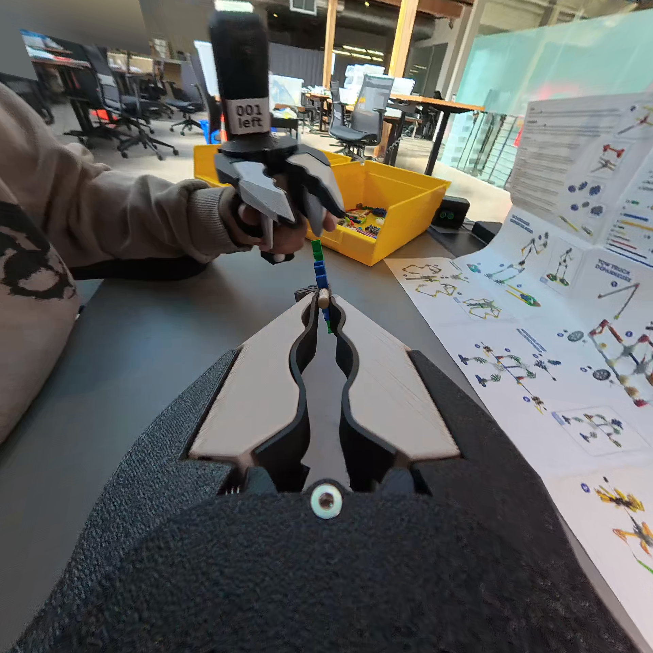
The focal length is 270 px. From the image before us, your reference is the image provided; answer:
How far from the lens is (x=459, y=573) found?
0.04 metres

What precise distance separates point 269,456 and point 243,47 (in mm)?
295

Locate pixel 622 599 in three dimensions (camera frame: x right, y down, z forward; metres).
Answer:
(0.184, 0.170, 0.170)

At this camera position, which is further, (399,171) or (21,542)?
(399,171)

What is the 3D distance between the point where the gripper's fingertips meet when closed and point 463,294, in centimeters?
35.0

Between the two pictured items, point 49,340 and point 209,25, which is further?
point 49,340

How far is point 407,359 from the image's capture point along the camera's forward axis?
93 millimetres

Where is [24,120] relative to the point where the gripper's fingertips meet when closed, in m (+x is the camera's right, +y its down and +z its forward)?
(-0.306, -0.195, 0.126)

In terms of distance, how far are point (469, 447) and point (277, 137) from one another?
312 mm

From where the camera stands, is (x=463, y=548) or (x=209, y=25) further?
(x=209, y=25)

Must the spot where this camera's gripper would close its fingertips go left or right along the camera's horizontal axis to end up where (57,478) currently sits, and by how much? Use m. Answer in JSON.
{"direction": "left", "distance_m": 0.182}

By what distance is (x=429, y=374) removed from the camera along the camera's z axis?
0.284 feet

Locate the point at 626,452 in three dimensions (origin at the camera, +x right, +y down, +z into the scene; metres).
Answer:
(0.272, 0.114, 0.248)

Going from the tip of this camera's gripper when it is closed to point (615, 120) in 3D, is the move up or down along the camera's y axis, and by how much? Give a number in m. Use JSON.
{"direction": "up", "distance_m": 0.207}

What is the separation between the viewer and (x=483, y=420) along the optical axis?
2.84 inches

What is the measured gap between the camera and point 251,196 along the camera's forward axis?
20.3 centimetres

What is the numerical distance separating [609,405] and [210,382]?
39.7cm

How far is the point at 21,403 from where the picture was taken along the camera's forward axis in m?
0.21

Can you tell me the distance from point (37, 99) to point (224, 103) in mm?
3876

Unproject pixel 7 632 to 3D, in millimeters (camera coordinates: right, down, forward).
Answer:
(-156, 150, 134)

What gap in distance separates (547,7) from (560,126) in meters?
5.70

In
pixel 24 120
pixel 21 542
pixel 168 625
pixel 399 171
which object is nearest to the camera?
pixel 168 625

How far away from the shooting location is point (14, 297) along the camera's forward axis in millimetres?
234

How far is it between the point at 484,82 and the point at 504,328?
6.18 metres

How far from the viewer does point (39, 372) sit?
228 millimetres

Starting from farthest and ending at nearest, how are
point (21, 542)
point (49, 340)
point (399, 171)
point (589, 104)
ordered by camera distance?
point (399, 171), point (589, 104), point (49, 340), point (21, 542)

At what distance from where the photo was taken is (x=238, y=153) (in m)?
0.24
